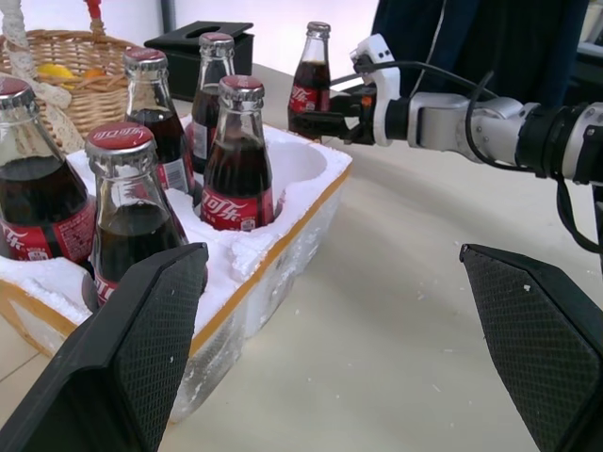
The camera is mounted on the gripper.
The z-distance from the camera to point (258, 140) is 0.251 m.
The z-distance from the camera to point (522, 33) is 0.721 m.
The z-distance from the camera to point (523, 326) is 0.075 m.
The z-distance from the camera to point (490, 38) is 0.714 m.
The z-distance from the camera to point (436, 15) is 0.705 m.
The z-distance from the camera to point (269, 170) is 0.271 m.
